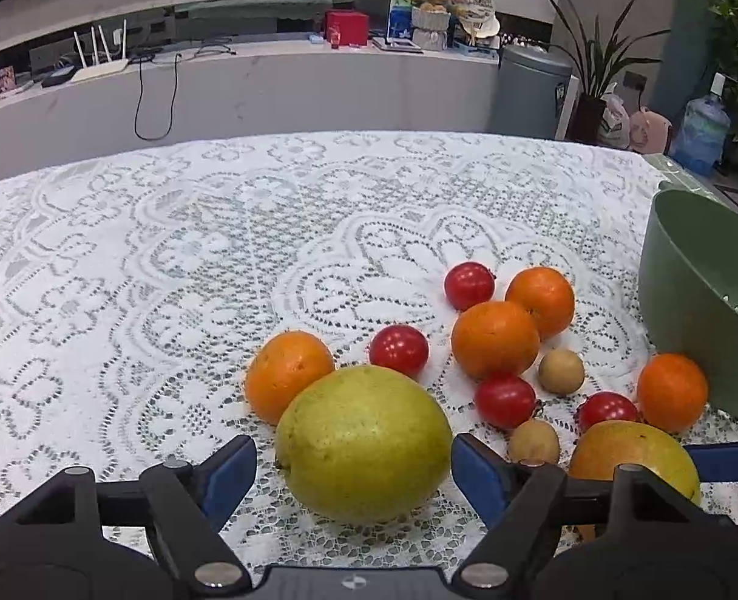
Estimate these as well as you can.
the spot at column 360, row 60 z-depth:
135.9 centimetres
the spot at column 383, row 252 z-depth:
32.3 centimetres
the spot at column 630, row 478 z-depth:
8.4 centimetres
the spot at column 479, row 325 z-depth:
22.1 centimetres
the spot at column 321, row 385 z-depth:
16.5 centimetres
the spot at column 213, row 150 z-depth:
44.2 centimetres
